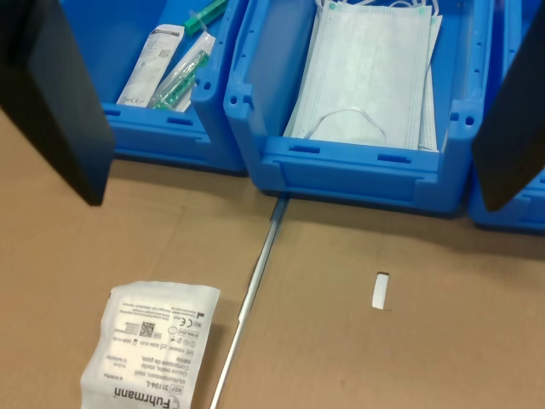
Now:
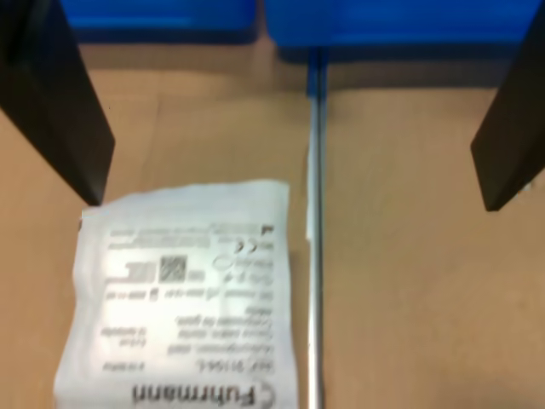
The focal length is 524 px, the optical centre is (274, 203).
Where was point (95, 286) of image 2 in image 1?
[109, 331]
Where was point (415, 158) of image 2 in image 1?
[321, 276]
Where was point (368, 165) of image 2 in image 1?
[290, 276]
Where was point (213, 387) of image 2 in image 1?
[151, 396]
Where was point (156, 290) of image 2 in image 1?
[136, 339]
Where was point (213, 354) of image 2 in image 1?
[155, 379]
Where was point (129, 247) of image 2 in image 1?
[129, 313]
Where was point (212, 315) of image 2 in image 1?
[159, 359]
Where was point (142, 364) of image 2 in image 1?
[121, 377]
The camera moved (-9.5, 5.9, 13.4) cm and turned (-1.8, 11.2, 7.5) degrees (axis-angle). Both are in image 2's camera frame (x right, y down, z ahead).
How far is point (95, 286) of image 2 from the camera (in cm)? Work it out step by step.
In image 1: (109, 331)
Lens distortion: small
Corrected for the turn = (109, 331) rotated by (1.8, -11.2, -7.5) degrees = (9, 352)
Parallax in x = 9 - 95 = -86 px
Pixels from centre = 9 - 274 = -265 px
Depth = (focal length * move right - pixels from centre * move ahead) / parallax = (524 * (-9.5) - (-265) * 13.4) / (-86) = (-4978 - (-3551)) / (-86) = -1427 / (-86) = 16.6 cm
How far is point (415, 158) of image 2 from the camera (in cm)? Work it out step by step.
In image 1: (321, 276)
Lens distortion: small
Corrected for the turn = (321, 276) rotated by (1.8, -11.2, -7.5) degrees = (227, 259)
Parallax in x = 227 - 415 = -188 px
Pixels from centre = 227 - 274 = -47 px
Depth = (focal length * move right - pixels from centre * move ahead) / parallax = (524 * (-9.5) - (-47) * 13.4) / (-188) = (-4978 - (-629.8)) / (-188) = -4348.2 / (-188) = 23.1 cm
